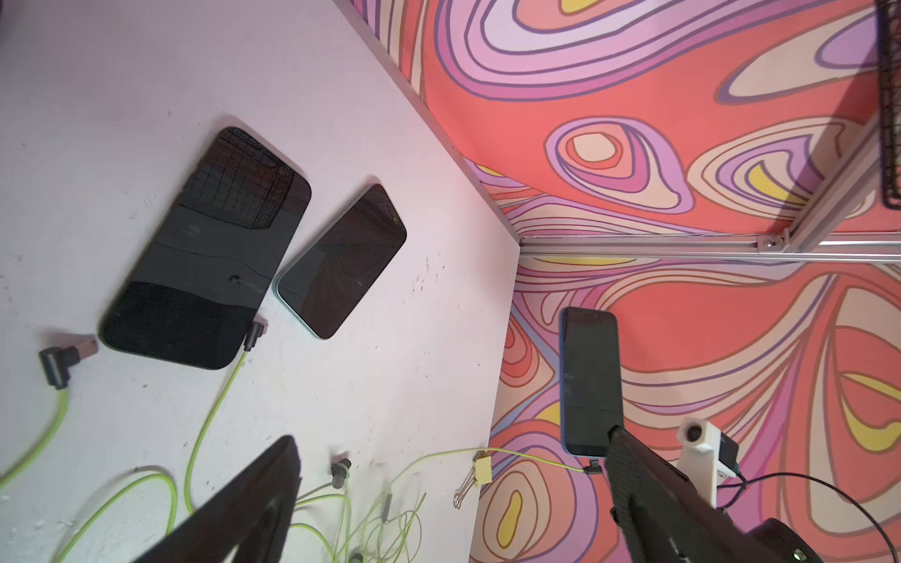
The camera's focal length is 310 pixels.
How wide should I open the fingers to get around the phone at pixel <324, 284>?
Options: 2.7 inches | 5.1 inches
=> 2.7 inches
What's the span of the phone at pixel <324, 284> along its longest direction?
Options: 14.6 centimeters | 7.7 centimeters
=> 14.6 centimeters
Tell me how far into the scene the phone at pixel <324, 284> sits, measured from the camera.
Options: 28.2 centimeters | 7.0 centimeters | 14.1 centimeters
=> 28.2 centimeters
